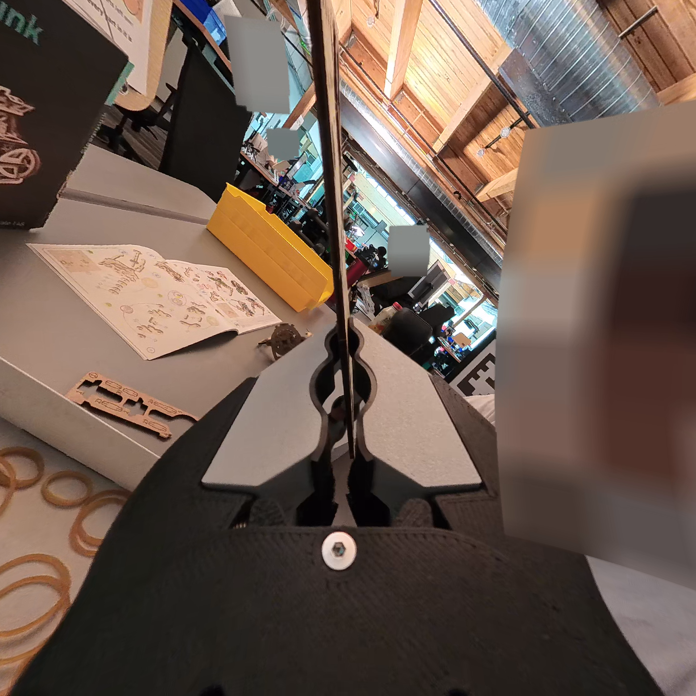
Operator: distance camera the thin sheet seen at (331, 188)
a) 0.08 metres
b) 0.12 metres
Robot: a
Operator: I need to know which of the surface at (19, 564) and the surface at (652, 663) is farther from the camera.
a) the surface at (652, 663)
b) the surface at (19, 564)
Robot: a
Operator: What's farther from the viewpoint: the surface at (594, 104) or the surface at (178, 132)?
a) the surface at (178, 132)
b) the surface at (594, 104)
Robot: b
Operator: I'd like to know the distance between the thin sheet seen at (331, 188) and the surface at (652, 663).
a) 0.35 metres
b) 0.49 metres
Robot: a
